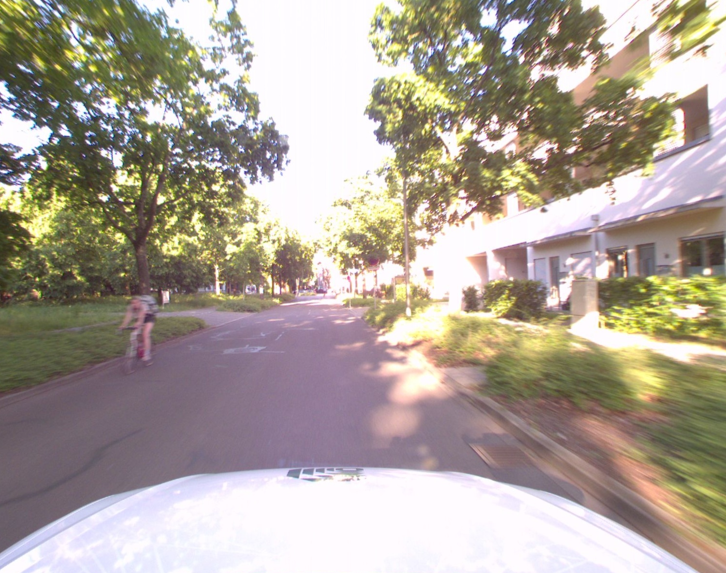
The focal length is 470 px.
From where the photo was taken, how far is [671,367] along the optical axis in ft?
20.4

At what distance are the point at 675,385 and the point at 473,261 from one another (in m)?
34.4

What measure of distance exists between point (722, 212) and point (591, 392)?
11855 mm

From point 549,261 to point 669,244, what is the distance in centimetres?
821

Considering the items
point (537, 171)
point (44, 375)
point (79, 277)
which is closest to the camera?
point (44, 375)

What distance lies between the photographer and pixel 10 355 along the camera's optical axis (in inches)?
314

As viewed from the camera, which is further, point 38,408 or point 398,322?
point 398,322

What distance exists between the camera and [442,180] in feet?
43.6

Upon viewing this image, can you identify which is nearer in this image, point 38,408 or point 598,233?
point 38,408

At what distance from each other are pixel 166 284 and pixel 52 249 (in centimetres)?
843

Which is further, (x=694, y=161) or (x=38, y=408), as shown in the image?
(x=694, y=161)

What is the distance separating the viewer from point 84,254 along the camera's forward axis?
36.2 meters

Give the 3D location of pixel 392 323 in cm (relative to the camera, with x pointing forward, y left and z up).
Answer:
(1475, -82, -114)

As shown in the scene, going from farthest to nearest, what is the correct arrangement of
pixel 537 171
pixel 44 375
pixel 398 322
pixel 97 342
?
pixel 398 322 → pixel 537 171 → pixel 97 342 → pixel 44 375

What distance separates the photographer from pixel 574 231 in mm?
20512

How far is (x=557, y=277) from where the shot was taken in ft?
78.5

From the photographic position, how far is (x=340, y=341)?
13.6 meters

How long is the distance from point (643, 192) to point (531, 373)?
1397cm

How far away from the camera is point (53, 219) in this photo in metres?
33.9

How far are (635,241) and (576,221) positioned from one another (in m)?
4.09

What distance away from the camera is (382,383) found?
305 inches

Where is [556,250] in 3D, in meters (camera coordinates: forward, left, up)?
(23.60, -9.17, 1.71)

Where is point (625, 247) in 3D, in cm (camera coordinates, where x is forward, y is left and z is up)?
(1853, -967, 144)
